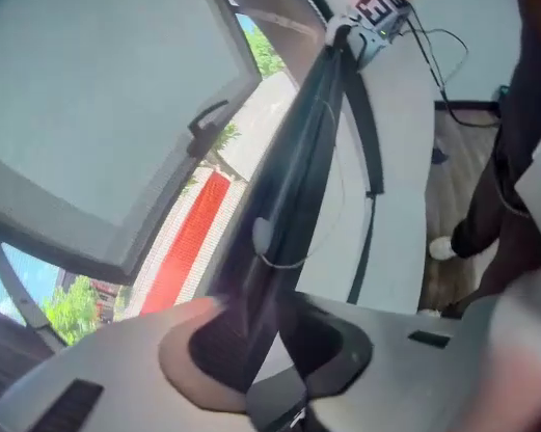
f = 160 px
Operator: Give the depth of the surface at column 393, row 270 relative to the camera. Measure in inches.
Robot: Close to 26.8 in.
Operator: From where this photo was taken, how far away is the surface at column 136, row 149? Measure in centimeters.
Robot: 24.9 cm, roughly.
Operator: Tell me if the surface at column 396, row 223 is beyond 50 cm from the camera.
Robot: Yes.
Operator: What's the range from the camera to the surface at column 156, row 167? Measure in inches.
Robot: Roughly 11.8 in from the viewpoint.
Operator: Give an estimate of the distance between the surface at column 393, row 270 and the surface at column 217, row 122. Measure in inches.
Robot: I'd say 39.5 in.
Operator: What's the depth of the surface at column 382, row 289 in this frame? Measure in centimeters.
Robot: The camera is 66.7 cm from the surface at column 382, row 289.
